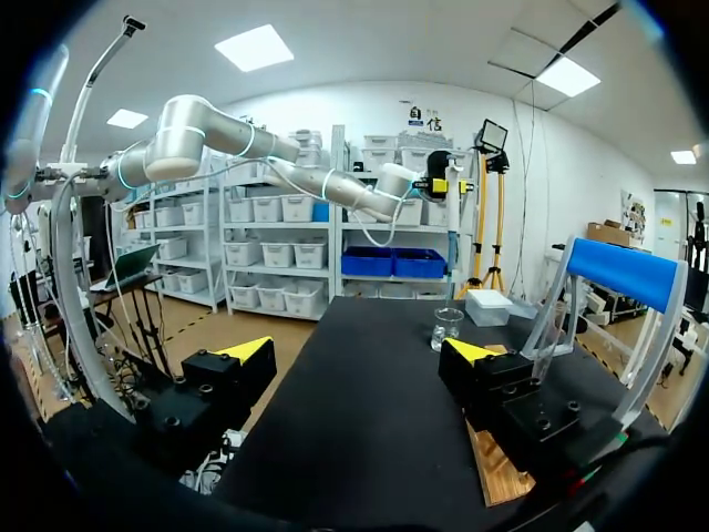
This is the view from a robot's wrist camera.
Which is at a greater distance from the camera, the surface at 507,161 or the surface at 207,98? The surface at 207,98.
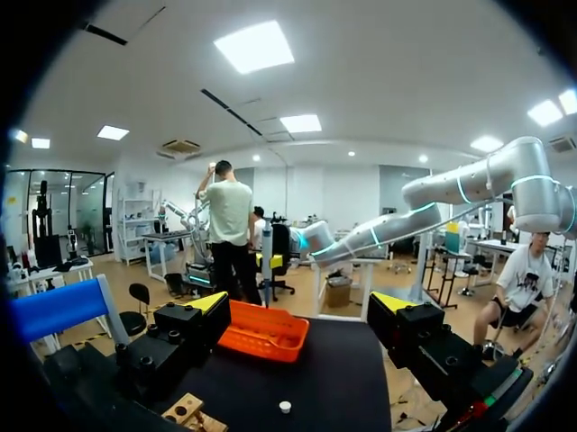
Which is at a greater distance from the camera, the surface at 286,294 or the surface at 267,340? The surface at 286,294.
